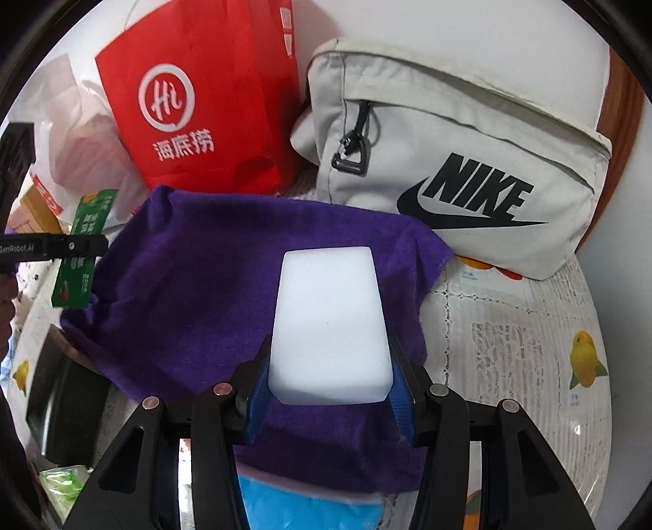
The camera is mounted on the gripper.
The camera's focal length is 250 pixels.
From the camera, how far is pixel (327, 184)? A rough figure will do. ~221mm
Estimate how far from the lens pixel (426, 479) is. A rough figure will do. ~44mm
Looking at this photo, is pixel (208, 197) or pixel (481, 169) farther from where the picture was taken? Pixel (208, 197)
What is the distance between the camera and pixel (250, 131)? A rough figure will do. ~212mm
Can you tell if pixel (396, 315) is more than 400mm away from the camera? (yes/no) No
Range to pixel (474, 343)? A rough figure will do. ~174mm
